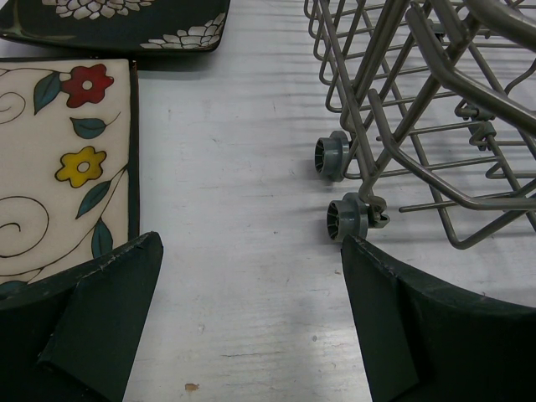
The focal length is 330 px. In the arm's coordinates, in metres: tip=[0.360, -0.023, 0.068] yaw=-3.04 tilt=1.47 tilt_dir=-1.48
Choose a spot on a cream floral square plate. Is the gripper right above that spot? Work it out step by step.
Cream floral square plate: at (69, 188)
Where the gripper would land: (243, 286)
Error right in the picture ≈ -0.116 m
Error up in the picture ≈ 0.057 m
Picture right, in the arm's axes = (cos(yaw), sin(yaw)) = (cos(-3.04), sin(-3.04)) = (-0.995, -0.101)
Picture up, in the arm's axes = (-sin(yaw), cos(yaw)) = (0.101, -0.995)
Move = error right * picture right + error up * picture up = -0.116 * (-0.995, -0.101) + 0.057 * (0.101, -0.995) = (0.121, -0.045) m
Goal = tip + move = (0.360, -0.023) + (0.121, -0.045) = (0.481, -0.068) m
Distance to move = sqrt(0.121^2 + (-0.045)^2) = 0.129 m
Lined up (within 0.02 m)? 0.129 >= 0.02, so no
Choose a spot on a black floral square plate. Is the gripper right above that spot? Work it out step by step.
Black floral square plate: at (131, 27)
Where the gripper would land: (243, 286)
Error right in the picture ≈ -0.116 m
Error up in the picture ≈ 0.242 m
Picture right, in the arm's axes = (cos(yaw), sin(yaw)) = (cos(-3.04), sin(-3.04)) = (-0.995, -0.101)
Picture up, in the arm's axes = (-sin(yaw), cos(yaw)) = (0.101, -0.995)
Move = error right * picture right + error up * picture up = -0.116 * (-0.995, -0.101) + 0.242 * (0.101, -0.995) = (0.140, -0.229) m
Goal = tip + move = (0.360, -0.023) + (0.140, -0.229) = (0.500, -0.252) m
Distance to move = sqrt(0.140^2 + (-0.229)^2) = 0.268 m
Lined up (within 0.02 m)? 0.268 >= 0.02, so no
